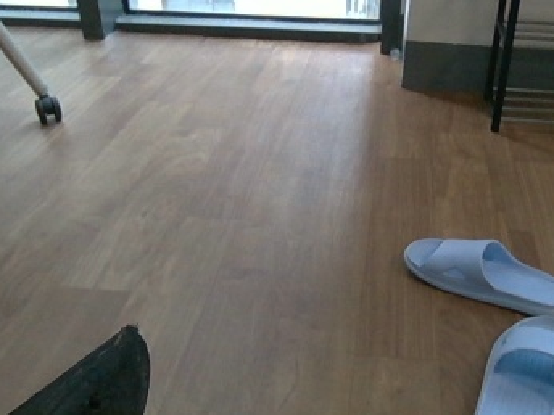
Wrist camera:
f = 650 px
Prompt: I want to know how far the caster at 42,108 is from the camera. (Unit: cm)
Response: It's roughly 140.1 cm from the lens.

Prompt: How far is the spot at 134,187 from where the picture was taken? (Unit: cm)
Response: Approximately 117.0 cm.

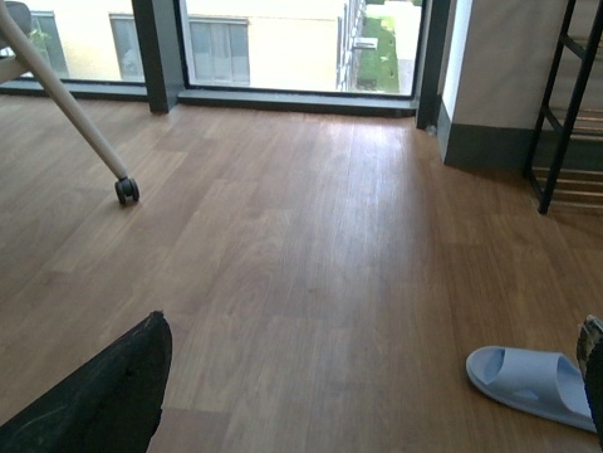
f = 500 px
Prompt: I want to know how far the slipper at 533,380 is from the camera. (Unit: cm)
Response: It's roughly 62.8 cm from the lens.

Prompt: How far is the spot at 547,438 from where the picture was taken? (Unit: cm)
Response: Approximately 61.7 cm.

